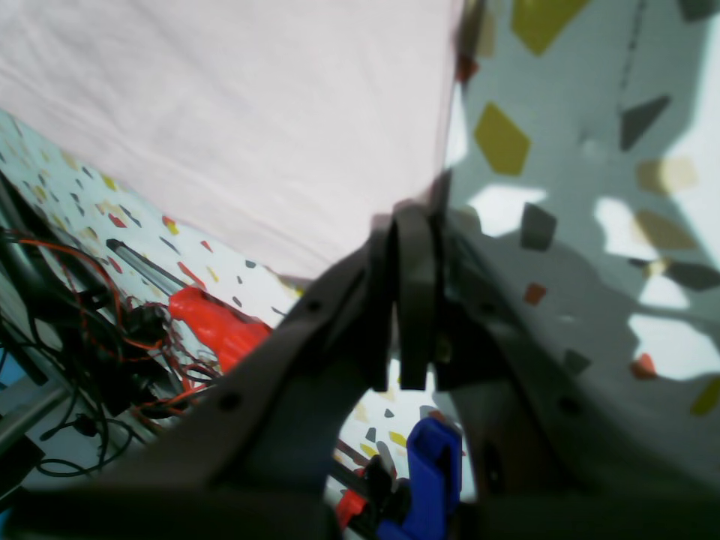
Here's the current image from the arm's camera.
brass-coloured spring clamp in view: Nope
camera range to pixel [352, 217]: 12 centimetres
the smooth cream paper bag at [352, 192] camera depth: No smooth cream paper bag in view
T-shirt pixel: [221, 113]
